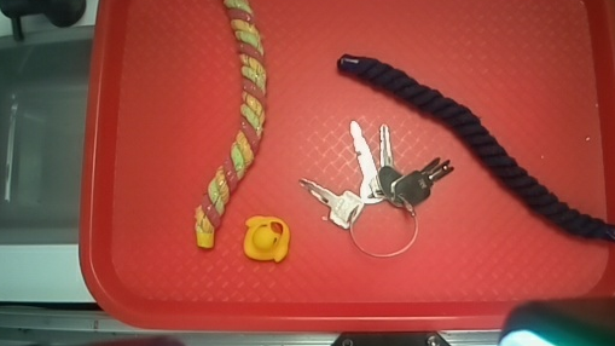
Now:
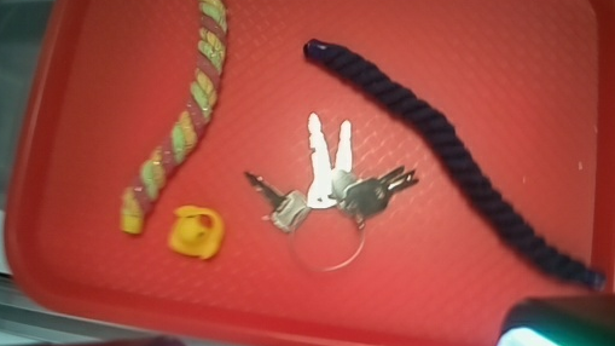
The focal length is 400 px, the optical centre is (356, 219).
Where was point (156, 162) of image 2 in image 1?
[221, 181]
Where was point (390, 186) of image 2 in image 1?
[431, 177]
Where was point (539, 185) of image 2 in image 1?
[556, 160]
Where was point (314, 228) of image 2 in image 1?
[369, 221]
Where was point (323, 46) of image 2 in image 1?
[355, 60]
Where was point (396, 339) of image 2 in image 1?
[455, 307]
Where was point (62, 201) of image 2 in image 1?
[132, 227]
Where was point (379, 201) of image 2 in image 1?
[423, 190]
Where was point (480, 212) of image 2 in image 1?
[509, 189]
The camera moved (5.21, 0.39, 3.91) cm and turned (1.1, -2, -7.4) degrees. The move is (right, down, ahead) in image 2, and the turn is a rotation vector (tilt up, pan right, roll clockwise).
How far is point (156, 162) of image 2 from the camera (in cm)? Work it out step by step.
Match in image 1: (221, 181)
Lens distortion: small
Without the rotation = (221, 181) rotated by (-1.1, 2, 7.4) degrees = (242, 173)
Shift in x = 242 - 156 = 86 px
Pixels from centre = 242 - 356 = -114 px
Depth = (focal length × move right - pixels from centre × move ahead) / shift = (400 × 5.21 - (-114) × 3.91) / 86 = (2084 - (-445.74)) / 86 = 2529.74 / 86 = 29.4 cm
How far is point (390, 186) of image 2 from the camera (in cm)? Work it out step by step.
Match in image 1: (431, 177)
Lens distortion: small
Without the rotation = (431, 177) rotated by (-1.1, 2, 7.4) degrees = (450, 195)
Shift in x = 450 - 390 = 60 px
Pixels from centre = 450 - 356 = 94 px
Depth = (focal length × move right - pixels from centre × move ahead) / shift = (400 × 5.21 - 94 × 3.91) / 60 = (2084 - 367.54) / 60 = 1716.46 / 60 = 28.6 cm
